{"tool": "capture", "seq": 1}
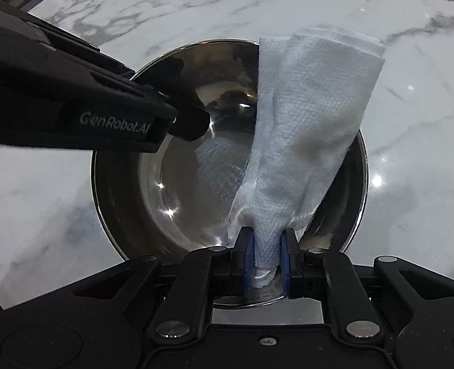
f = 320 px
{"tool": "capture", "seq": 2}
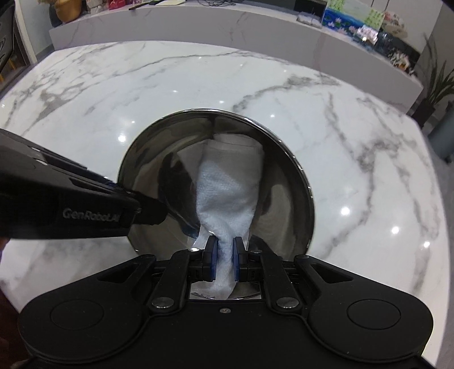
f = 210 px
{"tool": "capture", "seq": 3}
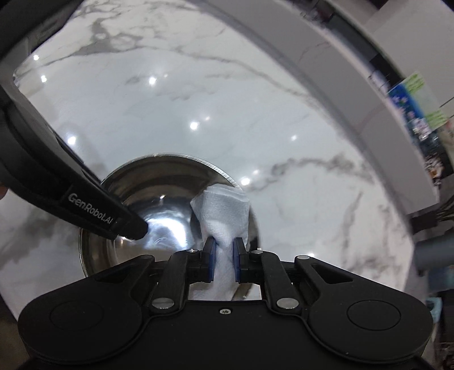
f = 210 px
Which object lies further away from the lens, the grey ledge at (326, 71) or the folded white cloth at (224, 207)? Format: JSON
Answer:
{"estimate": "grey ledge"}
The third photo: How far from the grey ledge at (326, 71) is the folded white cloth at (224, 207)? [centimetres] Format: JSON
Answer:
{"estimate_cm": 132.0}
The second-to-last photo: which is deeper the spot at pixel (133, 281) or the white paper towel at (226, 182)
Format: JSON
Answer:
{"estimate": "white paper towel at (226, 182)"}
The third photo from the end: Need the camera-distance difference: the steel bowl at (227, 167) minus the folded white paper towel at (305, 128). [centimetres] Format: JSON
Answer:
{"estimate_cm": 4.6}
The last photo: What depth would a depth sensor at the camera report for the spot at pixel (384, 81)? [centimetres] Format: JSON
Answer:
{"estimate_cm": 101.1}
